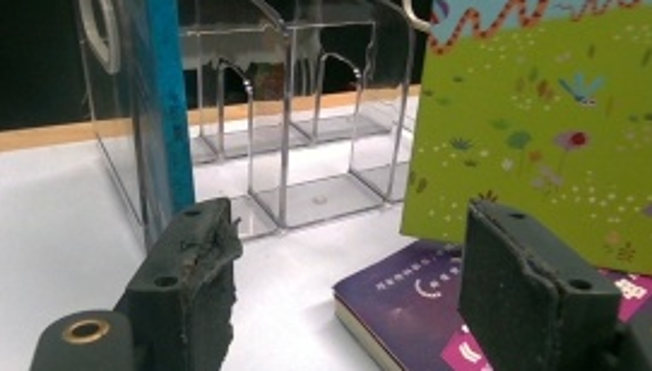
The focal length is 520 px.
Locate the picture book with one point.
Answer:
[629, 126]

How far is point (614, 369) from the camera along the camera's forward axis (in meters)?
0.07

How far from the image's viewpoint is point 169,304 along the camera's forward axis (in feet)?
0.24

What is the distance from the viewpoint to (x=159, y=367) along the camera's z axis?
7.4cm

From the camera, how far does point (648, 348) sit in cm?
6.2

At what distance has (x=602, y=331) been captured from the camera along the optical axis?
0.224 feet

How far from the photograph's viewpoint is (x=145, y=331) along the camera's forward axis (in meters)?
0.07

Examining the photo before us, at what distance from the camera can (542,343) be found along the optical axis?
0.07m
